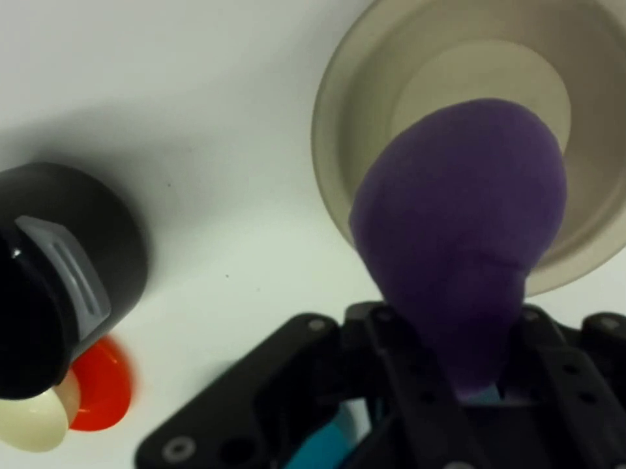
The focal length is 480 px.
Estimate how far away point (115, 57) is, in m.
0.257
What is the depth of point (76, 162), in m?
0.286
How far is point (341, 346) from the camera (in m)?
0.122
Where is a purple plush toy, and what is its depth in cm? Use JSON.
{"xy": [458, 207], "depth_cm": 12.0}
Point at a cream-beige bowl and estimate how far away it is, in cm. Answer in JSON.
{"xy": [577, 57], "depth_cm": 21.8}
